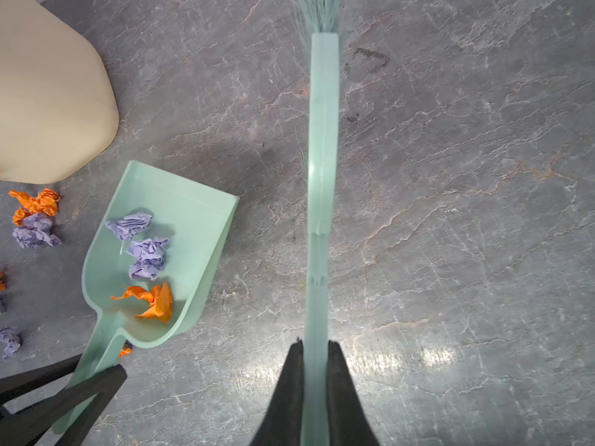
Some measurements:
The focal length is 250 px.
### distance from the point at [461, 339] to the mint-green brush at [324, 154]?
About 0.247 m.

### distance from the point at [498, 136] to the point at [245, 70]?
About 0.297 m.

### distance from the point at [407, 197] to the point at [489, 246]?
About 0.087 m.

